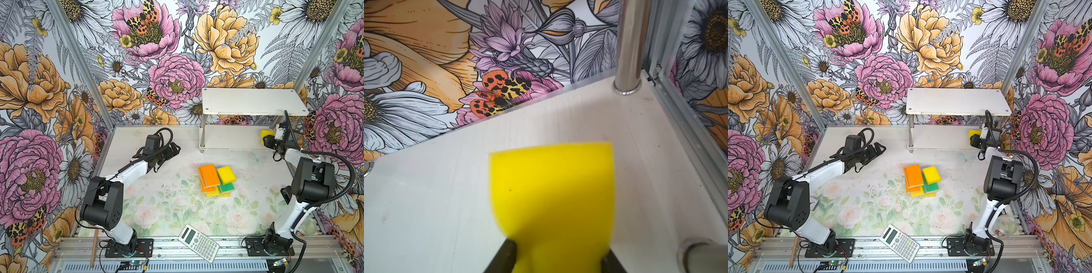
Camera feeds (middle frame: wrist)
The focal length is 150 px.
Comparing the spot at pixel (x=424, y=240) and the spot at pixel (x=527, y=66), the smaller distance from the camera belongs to the spot at pixel (x=424, y=240).
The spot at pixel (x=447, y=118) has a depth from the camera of 38 cm.
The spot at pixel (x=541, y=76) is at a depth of 32 cm.
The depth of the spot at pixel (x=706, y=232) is 10 cm.
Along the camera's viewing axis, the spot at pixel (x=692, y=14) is 21 cm out.
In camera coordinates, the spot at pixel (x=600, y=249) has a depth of 7 cm.
